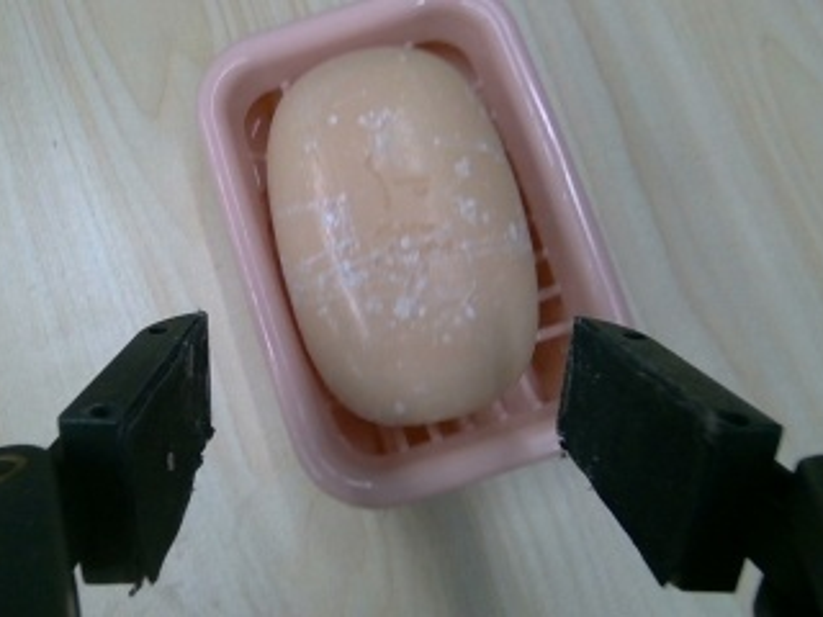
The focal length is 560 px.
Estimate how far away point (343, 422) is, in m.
0.134
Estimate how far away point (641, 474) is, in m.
0.075
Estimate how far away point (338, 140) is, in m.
0.127
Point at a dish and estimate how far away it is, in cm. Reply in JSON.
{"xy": [237, 116], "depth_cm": 14.2}
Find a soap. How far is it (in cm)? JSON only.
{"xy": [402, 232], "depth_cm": 12.3}
